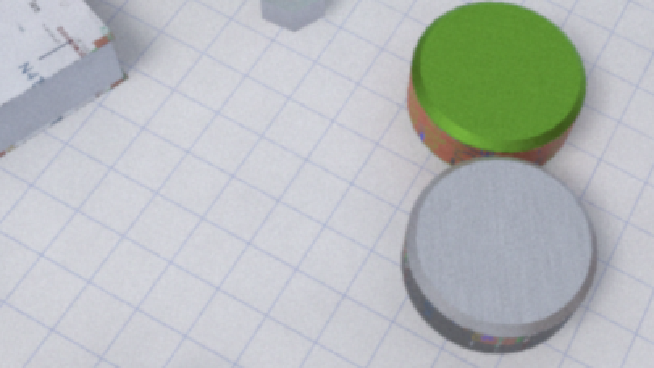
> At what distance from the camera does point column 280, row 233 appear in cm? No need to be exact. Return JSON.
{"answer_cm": 44}
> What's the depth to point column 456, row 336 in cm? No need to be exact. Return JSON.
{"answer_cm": 41}
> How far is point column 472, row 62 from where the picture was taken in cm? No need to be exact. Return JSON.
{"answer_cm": 44}
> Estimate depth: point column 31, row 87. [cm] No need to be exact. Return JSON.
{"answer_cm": 44}
